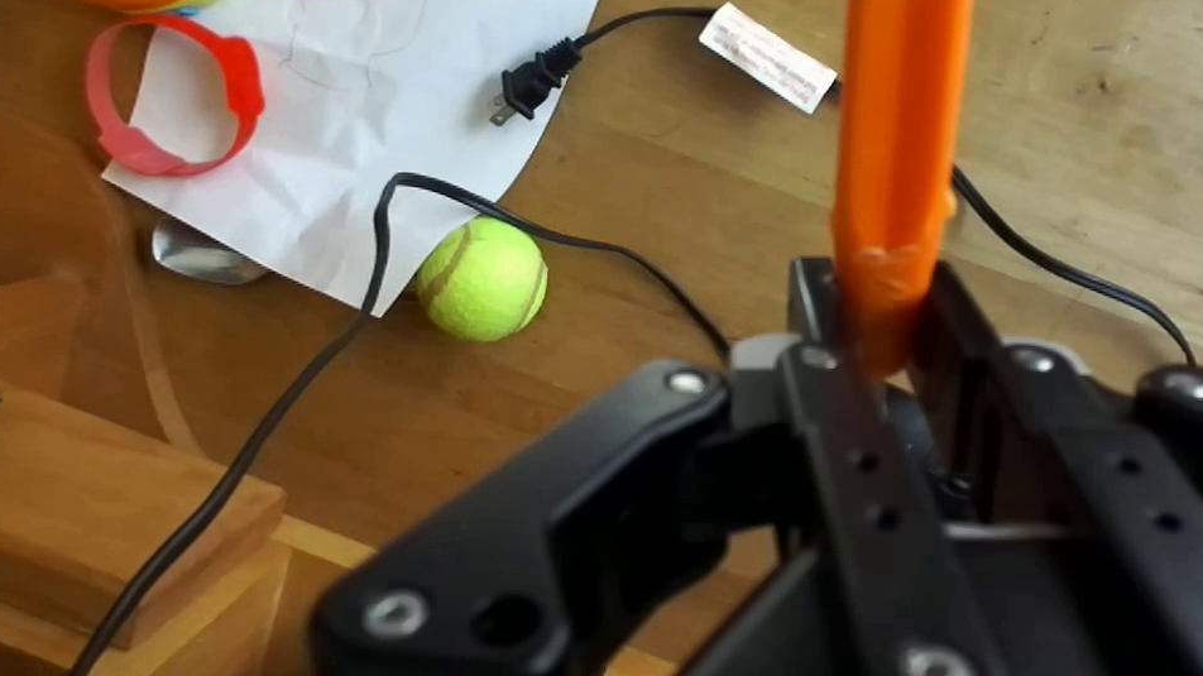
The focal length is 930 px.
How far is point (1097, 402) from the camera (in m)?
0.12
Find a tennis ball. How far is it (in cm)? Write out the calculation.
Location: (480, 279)
Edge pixels: (440, 327), (529, 237)
Size in pixels = √((529 − 440)² + (327 − 237)²) = 127 px
Physical size ≈ 6.1 cm
Depth = focal length × physical size / size in pixels = 930 × 6.1 / 127 = 44.7 cm
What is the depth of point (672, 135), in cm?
48.4
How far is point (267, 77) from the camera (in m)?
0.49
